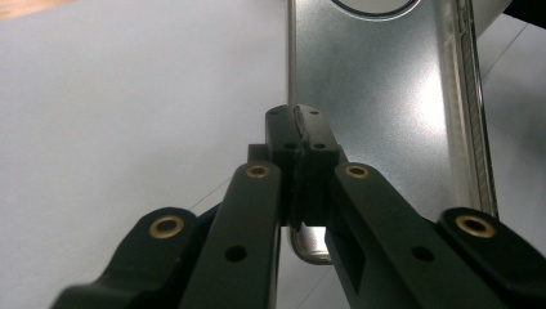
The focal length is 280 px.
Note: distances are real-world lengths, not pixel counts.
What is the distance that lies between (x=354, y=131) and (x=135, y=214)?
0.152 m

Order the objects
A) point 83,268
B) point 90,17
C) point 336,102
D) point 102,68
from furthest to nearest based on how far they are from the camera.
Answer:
point 90,17, point 102,68, point 83,268, point 336,102

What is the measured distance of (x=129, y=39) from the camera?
292mm

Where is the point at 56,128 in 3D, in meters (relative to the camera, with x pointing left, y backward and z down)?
(0.171, -0.219, -0.021)

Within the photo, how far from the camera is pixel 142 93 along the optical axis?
25.0 centimetres

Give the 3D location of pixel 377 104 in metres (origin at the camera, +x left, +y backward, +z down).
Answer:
(-0.045, -0.119, -0.021)

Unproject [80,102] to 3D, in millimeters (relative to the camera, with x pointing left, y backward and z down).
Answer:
(164, -236, -45)

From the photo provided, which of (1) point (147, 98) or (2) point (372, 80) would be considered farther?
(1) point (147, 98)

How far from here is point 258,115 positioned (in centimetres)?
24.8

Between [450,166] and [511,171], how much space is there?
0.187 metres

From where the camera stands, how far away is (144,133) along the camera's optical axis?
0.225 m

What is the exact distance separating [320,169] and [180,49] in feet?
0.866

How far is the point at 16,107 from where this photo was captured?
226 mm

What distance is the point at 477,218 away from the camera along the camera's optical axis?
0.062 m

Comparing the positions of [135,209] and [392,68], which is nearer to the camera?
[392,68]

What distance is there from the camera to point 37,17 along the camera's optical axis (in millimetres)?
298

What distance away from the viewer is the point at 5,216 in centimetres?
17.7

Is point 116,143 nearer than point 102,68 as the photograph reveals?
Yes

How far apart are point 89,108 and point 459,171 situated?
0.865 ft

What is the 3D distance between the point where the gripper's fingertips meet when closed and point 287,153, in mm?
26

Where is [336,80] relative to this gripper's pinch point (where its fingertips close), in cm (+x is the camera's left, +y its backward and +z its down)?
(-2.3, -1.3, -2.7)

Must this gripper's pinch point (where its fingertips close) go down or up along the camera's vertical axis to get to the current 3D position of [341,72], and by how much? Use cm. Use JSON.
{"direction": "up", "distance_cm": 3.1}

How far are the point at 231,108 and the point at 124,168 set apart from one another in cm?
9.9

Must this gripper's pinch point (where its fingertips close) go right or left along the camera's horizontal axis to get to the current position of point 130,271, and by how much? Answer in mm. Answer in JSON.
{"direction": "left", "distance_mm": 29}

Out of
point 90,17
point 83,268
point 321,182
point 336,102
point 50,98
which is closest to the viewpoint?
point 321,182

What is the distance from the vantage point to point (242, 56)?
0.294 metres

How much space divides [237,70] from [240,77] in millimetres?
12
